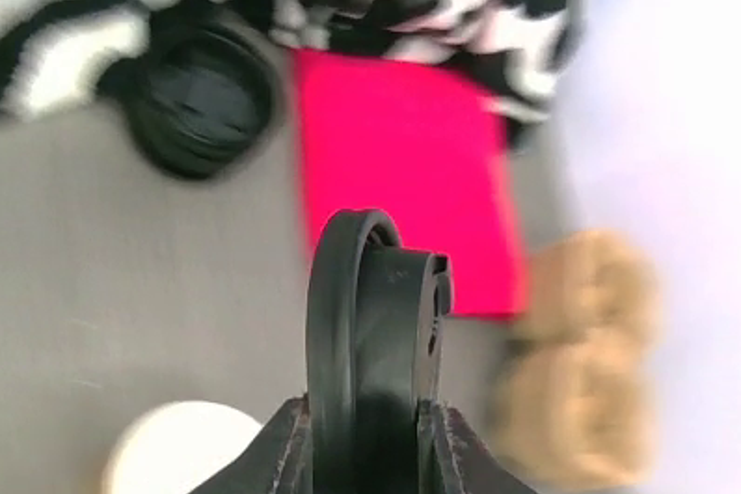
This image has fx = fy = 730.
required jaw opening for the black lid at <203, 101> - 9.9 cm
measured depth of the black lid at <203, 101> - 44.7 cm
